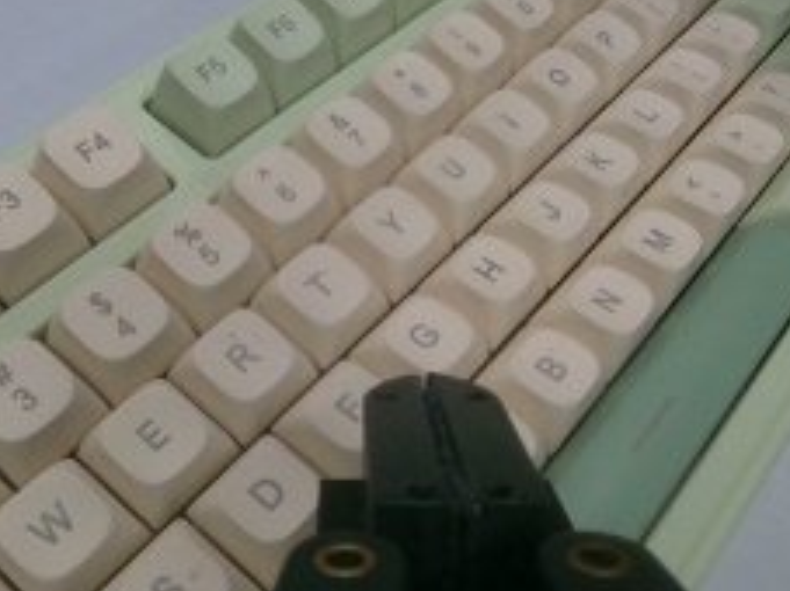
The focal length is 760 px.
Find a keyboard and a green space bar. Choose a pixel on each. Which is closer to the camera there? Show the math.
Keyboard: at (537, 185), depth: about 14.4 cm
Green space bar: at (649, 425), depth: about 12.1 cm
Comparison: 12.1 < 14.4
Answer: green space bar
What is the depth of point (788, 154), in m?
0.159
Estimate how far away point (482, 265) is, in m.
0.133
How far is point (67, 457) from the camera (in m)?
0.113
